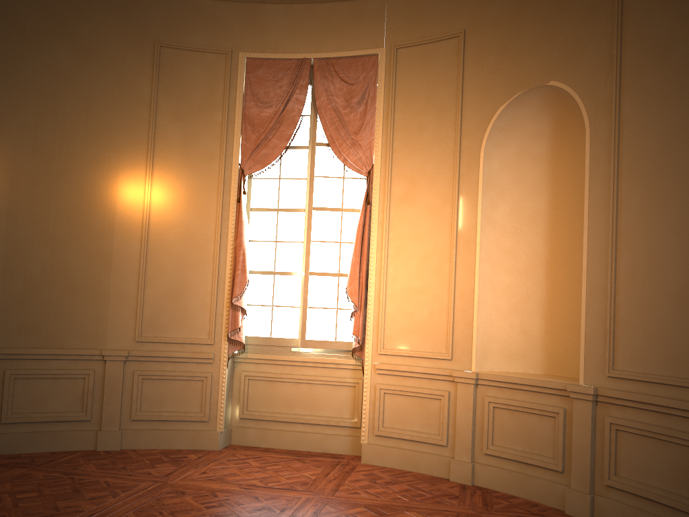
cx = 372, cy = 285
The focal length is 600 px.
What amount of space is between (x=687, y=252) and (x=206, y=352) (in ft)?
13.3

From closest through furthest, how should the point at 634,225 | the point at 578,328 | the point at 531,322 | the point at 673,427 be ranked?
the point at 673,427, the point at 634,225, the point at 578,328, the point at 531,322

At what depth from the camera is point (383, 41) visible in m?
5.50

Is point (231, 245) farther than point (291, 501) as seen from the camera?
Yes

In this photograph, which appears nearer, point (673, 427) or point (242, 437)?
point (673, 427)

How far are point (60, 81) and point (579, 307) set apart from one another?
486 cm

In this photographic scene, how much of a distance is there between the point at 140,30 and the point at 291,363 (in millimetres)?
3428

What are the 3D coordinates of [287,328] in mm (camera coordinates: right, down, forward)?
(-816, 407, 5768)

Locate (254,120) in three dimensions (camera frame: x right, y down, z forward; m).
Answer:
(-1.12, -1.58, 5.68)

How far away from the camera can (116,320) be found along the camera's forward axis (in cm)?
541

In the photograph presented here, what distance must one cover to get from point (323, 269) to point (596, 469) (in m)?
2.91

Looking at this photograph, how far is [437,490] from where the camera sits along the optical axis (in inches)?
179

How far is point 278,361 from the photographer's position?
5.74 metres

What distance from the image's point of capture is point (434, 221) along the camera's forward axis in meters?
5.15

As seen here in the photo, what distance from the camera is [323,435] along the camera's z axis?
5614mm

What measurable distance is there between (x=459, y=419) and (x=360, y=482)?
3.07ft

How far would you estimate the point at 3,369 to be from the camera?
198 inches

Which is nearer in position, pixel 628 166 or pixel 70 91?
pixel 628 166

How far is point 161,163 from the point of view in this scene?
5.57m

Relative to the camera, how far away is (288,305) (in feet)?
19.0

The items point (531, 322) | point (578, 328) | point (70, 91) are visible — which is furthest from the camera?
point (70, 91)

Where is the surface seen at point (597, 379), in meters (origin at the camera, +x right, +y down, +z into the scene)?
(1.54, 0.63, 4.06)

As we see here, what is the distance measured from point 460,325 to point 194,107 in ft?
10.6
